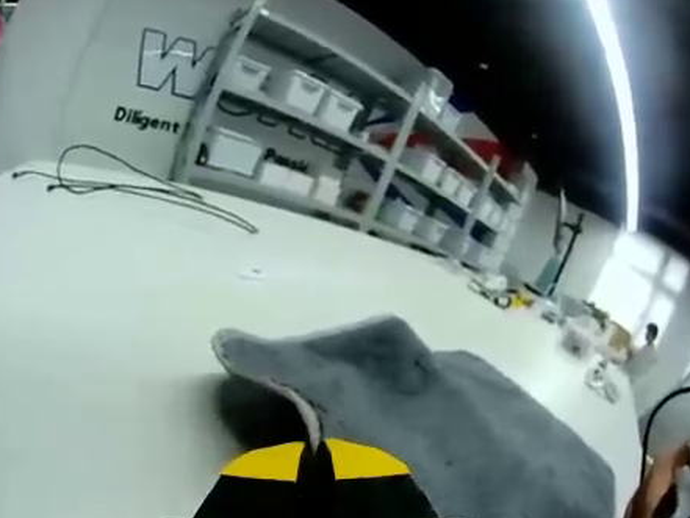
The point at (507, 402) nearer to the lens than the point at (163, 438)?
no
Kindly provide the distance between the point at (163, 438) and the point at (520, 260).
roughly 6.19 m
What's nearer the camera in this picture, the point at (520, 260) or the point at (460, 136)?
the point at (460, 136)
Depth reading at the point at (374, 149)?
roughly 2.59 m
